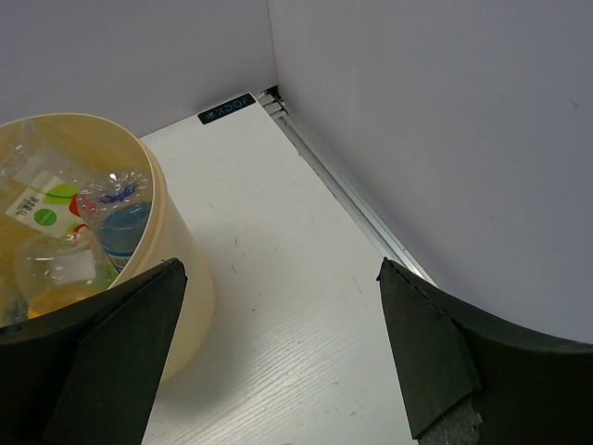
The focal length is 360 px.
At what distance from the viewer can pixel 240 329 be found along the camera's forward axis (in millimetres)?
471

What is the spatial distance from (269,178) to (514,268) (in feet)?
1.219

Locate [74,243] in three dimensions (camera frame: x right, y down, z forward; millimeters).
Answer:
(-204, 14, 330)

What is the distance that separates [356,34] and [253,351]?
40.4 cm

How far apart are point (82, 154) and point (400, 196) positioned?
1.270ft

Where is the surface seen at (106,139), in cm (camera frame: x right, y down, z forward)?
(-18.3, -8.5, 34.6)

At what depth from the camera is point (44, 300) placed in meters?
0.321

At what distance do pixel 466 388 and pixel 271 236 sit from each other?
471 millimetres

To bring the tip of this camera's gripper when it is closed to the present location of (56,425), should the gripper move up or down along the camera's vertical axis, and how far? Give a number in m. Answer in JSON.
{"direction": "down", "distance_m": 0.024}

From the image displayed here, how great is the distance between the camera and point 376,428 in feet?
1.326

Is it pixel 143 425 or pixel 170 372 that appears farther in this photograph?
pixel 170 372

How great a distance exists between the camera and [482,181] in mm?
356

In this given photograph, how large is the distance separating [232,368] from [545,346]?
430mm

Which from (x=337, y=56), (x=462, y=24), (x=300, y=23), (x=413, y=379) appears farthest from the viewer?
(x=300, y=23)

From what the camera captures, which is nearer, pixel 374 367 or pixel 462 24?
pixel 462 24

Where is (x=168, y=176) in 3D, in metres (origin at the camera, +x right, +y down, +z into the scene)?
(-0.217, -0.087, 0.612)

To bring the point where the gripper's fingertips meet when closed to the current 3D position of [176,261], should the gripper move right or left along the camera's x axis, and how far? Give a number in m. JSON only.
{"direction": "left", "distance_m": 0.042}

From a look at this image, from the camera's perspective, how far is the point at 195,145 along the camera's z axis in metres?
0.644

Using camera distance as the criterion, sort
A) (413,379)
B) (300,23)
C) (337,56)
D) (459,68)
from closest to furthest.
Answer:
(413,379), (459,68), (337,56), (300,23)

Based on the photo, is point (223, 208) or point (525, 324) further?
point (223, 208)

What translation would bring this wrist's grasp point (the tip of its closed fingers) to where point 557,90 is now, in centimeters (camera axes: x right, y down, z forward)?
(19.0, -11.3, 10.3)

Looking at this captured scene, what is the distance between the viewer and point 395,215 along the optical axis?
1.775 ft

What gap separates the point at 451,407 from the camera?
0.080m

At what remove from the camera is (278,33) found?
2.008 feet

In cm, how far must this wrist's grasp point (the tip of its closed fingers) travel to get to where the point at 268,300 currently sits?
35.0

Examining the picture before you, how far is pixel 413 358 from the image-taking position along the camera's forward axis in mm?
107

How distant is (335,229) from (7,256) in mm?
404
